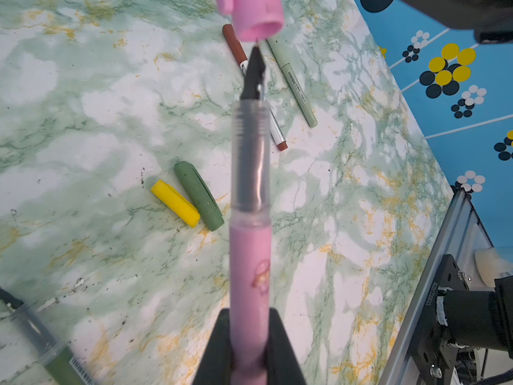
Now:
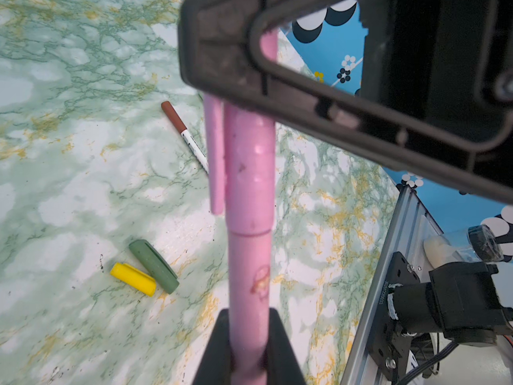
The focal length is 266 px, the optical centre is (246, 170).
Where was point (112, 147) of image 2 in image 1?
[167, 58]
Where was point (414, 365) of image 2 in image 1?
[457, 381]
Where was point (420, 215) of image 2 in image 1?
[472, 224]
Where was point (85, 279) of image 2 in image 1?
[123, 190]
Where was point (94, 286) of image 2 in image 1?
[131, 200]
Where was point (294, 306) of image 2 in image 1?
[340, 283]
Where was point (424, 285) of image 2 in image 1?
[486, 293]
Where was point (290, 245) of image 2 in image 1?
[340, 216]
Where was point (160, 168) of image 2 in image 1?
[214, 95]
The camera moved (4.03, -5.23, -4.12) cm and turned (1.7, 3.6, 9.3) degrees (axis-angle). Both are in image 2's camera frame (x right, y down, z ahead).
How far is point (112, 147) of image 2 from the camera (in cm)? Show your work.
Same point in image 1: (167, 58)
Lens distortion: small, but non-square pixels can throw off triangulation
Depth by eye ~ 27.9 cm
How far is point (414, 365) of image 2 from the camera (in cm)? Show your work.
Same point in image 1: (457, 381)
Lens distortion: small, but non-square pixels can throw off triangulation
Depth by eye ~ 38.5 cm
